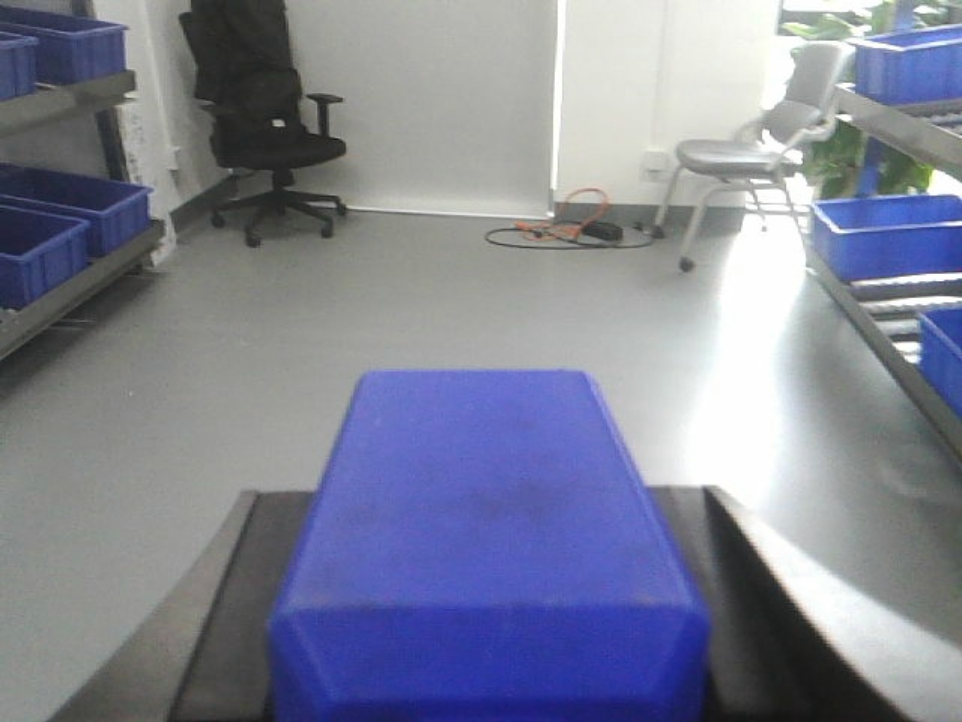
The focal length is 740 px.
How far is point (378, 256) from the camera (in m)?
3.067
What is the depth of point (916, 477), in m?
1.749
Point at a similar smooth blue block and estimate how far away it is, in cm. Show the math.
Location: (486, 572)
Edges: (298, 546), (674, 546)
Size in pixels = 674 − 298 = 376 px
Real size ≈ 4.0 cm
Distance = focal length × real size / size in pixels = 740 × 4.0 / 376 = 7.9 cm
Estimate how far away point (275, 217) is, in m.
3.508
